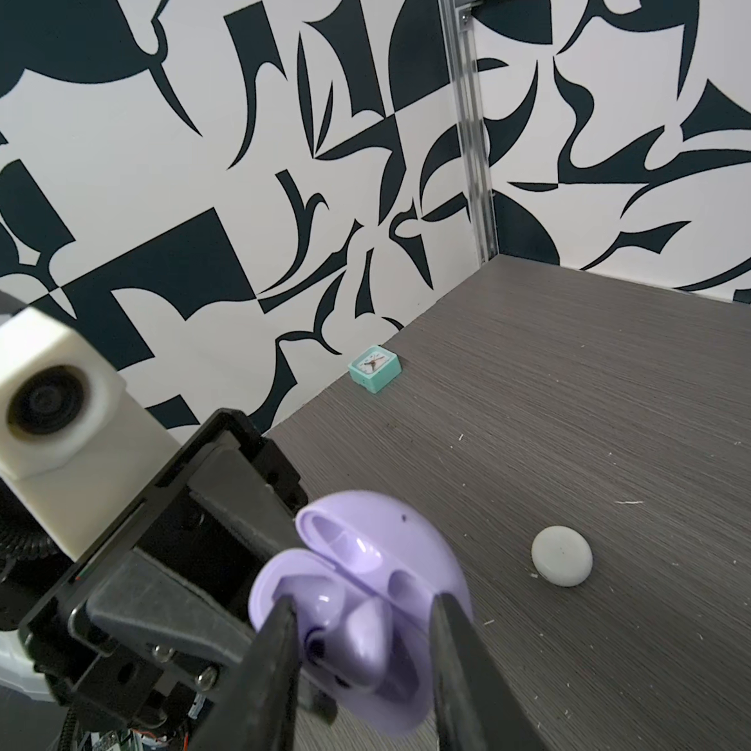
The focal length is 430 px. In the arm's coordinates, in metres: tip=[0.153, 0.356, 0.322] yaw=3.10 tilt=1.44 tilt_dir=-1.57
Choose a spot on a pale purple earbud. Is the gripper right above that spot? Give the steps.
Pale purple earbud: at (345, 647)
Where the gripper would land: (366, 623)
Error right in the image ≈ -0.005 m
Error up in the image ≈ -0.003 m
Image right, in the arm's axes = (cos(yaw), sin(yaw)) = (cos(3.10), sin(3.10)) = (-0.999, 0.042)
Image up, in the arm's axes = (-sin(yaw), cos(yaw)) = (-0.042, -0.999)
Move = error right × image right + error up × image up = -0.005 × (-0.999, 0.042) + (-0.003) × (-0.042, -0.999) = (0.005, 0.003) m
New position = tip + move = (0.153, 0.356) + (0.005, 0.003) = (0.158, 0.359) m
Distance to move = √(0.005² + 0.003²) = 0.006 m
Lined up (within 0.02 m)? 0.006 < 0.02, so yes
